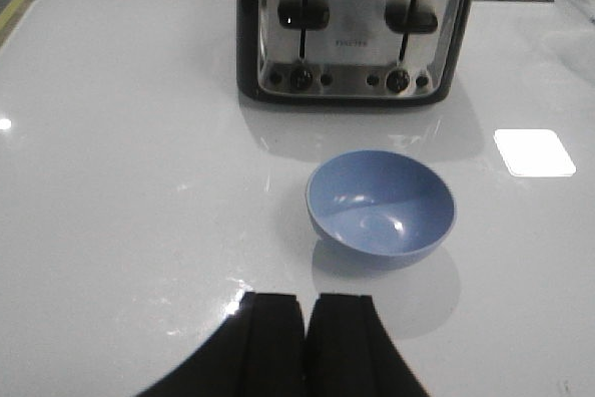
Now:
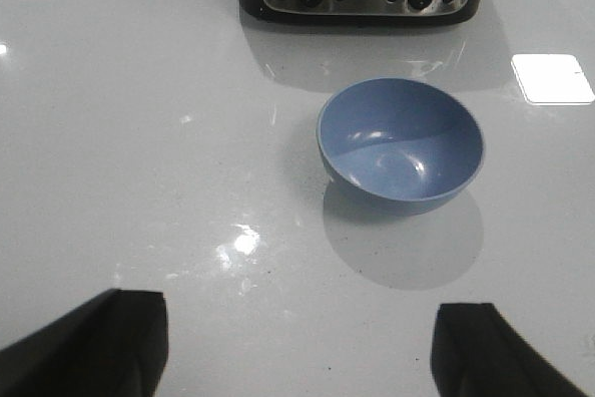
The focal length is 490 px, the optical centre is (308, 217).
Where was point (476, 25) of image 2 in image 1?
[448, 106]
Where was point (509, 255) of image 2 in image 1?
[484, 307]
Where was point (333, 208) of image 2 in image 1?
[321, 264]
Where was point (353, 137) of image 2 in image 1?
[338, 201]
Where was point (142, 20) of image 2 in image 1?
[151, 100]
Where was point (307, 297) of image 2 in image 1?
hidden
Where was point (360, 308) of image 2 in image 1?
hidden
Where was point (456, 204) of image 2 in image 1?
[434, 261]
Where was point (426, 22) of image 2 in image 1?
[404, 103]
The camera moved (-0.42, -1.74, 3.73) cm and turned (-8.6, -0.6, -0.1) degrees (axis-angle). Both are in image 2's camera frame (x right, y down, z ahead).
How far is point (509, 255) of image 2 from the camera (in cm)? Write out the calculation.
In image 1: (484, 307)
Lens distortion: small
Corrected for the turn = (484, 307) rotated by (8.6, 0.6, 0.1) degrees = (487, 233)
Parallax in x = 487 - 509 = -22 px
Pixels from centre = 487 - 308 = 179 px
Depth = (focal length * move right - pixels from centre * move ahead) / parallax = (490 * (-0.42) - 179 * 3.73) / (-22) = (-205.8 - 667.67) / (-22) = -873.47 / (-22) = 39.7 cm
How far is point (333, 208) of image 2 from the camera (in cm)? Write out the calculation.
In image 1: (321, 264)
Lens distortion: small
Corrected for the turn = (321, 264) rotated by (8.6, 0.6, 0.1) degrees = (326, 190)
Parallax in y = 190 - 208 = -18 px
Pixels from centre = 190 - 217 = -27 px
Depth = (focal length * move down - pixels from centre * move ahead) / parallax = (490 * (-1.74) - (-27) * 3.73) / (-18) = (-852.6 - (-100.71)) / (-18) = -751.89 / (-18) = 41.8 cm
